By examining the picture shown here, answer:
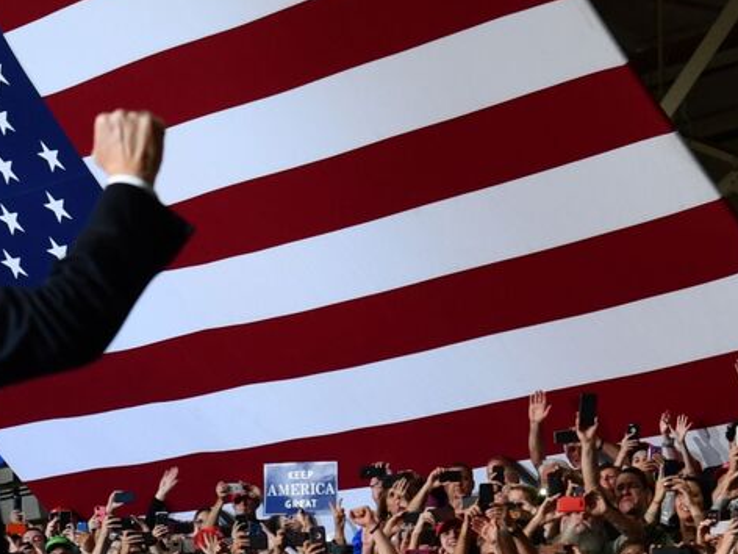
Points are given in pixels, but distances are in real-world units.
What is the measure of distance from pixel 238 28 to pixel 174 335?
5.90ft

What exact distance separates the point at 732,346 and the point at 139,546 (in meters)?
2.71

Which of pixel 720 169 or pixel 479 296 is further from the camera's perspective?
pixel 720 169

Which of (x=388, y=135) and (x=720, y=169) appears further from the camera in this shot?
(x=720, y=169)

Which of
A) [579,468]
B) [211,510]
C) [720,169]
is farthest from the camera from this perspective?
[720,169]

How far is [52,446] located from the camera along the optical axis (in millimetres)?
12685

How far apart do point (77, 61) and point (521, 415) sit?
2.56 metres

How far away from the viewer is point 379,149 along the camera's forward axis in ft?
33.0

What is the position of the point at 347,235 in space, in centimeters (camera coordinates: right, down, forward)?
(-9, -18, 1039)

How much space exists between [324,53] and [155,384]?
2380mm

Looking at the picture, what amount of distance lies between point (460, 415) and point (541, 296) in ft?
2.58

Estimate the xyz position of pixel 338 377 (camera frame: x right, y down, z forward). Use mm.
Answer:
(-138, 458, 10939)

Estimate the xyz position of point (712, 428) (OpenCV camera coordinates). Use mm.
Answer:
(1424, 625, 9970)

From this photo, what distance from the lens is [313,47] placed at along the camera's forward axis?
10.0 meters

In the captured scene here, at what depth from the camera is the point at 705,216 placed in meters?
9.56

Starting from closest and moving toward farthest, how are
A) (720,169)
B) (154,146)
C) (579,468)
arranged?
(154,146) < (579,468) < (720,169)

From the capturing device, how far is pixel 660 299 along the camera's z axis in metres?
9.82

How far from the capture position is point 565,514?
797 cm

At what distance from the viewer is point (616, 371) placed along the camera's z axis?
1008cm

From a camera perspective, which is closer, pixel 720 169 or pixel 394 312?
pixel 394 312

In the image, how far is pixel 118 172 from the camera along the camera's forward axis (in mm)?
2201

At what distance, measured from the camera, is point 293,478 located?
10.5 m

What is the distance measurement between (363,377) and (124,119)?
8654 mm
